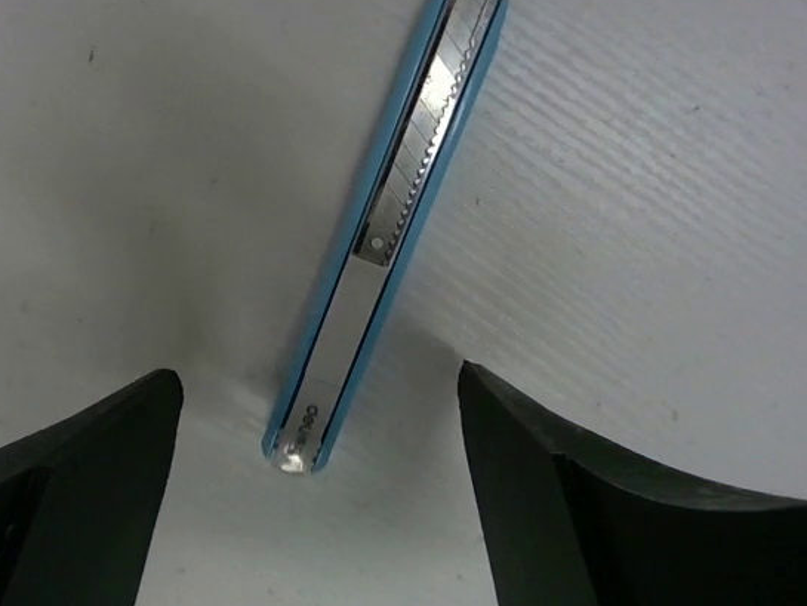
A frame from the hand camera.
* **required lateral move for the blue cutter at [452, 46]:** Right.
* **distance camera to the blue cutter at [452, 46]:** 12.8 centimetres.
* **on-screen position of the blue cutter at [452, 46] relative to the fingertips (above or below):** Above.
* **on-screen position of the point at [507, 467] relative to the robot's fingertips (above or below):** Below.
